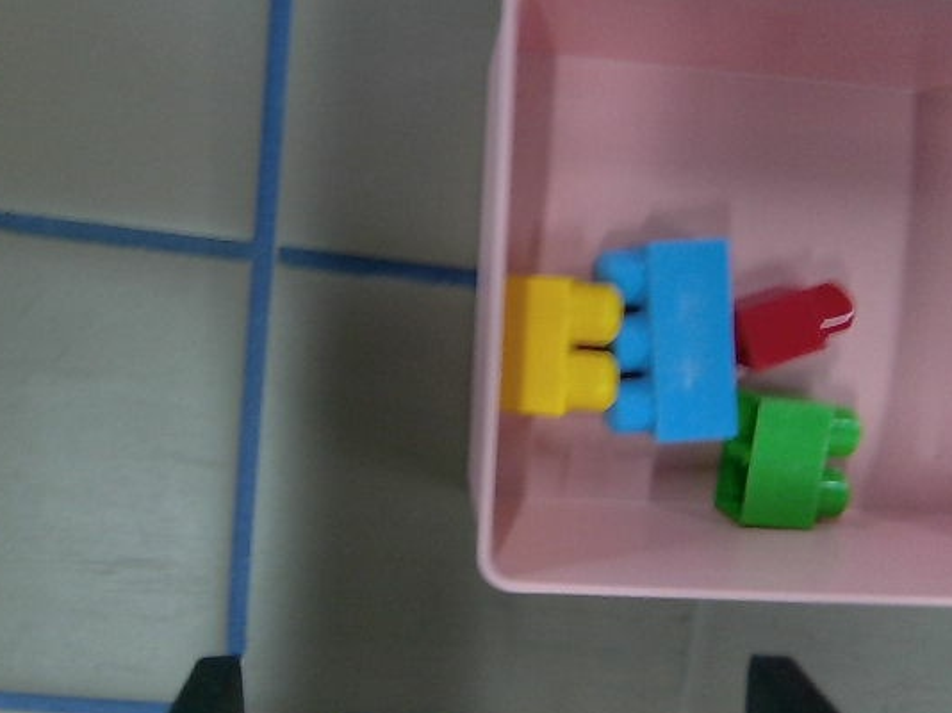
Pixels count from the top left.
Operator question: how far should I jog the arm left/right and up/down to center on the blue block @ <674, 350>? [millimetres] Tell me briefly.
Correction is 99 millimeters to the right and 41 millimeters up.
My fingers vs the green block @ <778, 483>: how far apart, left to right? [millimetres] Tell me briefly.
Roughly 151 millimeters to the right.
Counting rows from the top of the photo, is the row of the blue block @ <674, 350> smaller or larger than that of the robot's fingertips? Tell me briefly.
The row number is smaller for the blue block @ <674, 350>.
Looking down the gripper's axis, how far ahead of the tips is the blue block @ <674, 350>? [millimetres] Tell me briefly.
Estimated 239 millimeters.
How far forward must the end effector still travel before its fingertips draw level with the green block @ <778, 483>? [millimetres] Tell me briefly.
Roughly 240 millimeters.
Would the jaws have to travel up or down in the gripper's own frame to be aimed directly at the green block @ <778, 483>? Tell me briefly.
Shift down.
